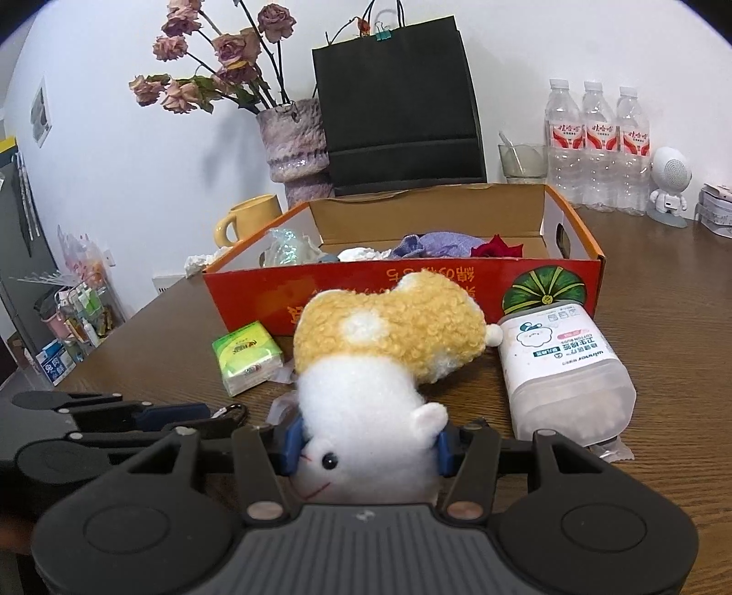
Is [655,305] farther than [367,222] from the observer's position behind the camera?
No

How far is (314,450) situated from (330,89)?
569 mm

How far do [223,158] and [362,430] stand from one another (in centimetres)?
88.3

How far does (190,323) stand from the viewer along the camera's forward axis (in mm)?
382

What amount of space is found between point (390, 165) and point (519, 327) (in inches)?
16.61

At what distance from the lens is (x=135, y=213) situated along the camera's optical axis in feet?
3.324

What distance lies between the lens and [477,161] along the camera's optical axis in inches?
17.58

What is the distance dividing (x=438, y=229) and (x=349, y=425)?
372 mm

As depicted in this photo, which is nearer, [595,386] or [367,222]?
[595,386]

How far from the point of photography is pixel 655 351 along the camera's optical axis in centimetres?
19.2

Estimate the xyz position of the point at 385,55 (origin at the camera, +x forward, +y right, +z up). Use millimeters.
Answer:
(402, 29, 429)

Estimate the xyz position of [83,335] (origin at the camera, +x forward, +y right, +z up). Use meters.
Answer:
(1.363, -1.536, -0.027)

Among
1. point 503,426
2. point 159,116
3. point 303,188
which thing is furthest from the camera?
point 159,116

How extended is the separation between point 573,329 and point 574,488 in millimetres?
134

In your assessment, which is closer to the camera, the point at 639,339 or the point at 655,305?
the point at 639,339

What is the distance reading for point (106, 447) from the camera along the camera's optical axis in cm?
11.7

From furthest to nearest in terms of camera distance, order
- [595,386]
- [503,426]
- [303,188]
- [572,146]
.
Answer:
1. [303,188]
2. [572,146]
3. [503,426]
4. [595,386]

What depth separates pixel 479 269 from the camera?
0.681 feet

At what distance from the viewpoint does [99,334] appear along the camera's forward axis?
58.34 inches

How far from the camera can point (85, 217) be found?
1193 mm

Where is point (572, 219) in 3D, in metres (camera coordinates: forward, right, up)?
(0.246, 0.179, 0.096)

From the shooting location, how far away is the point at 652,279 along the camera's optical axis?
0.267m

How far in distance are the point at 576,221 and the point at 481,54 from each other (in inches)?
16.89
